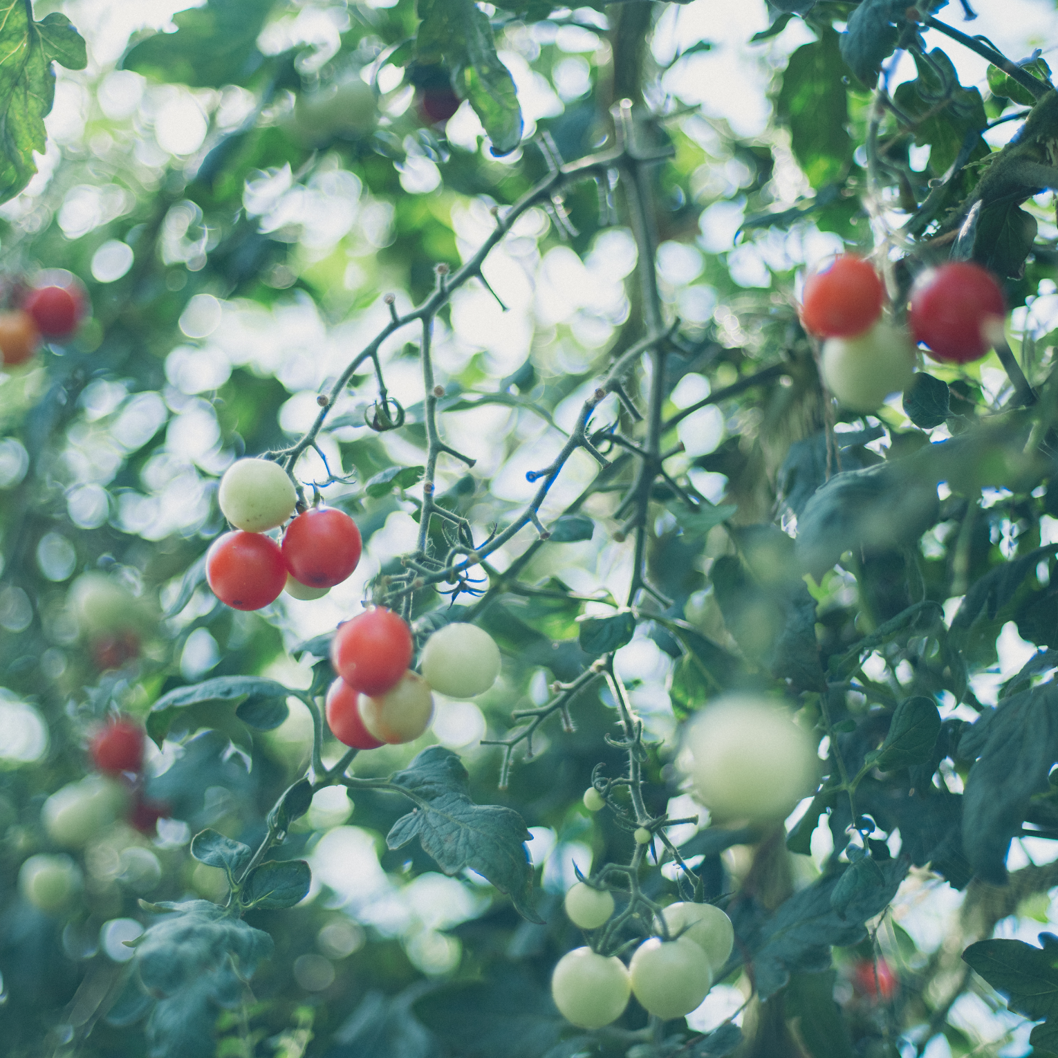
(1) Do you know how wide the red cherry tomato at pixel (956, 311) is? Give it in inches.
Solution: 1.0 in
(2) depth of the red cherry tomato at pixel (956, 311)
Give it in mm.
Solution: 317 mm
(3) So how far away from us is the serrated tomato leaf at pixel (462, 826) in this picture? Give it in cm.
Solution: 37.9 cm
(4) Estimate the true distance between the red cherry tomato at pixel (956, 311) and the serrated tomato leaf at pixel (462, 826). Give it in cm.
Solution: 20.5 cm
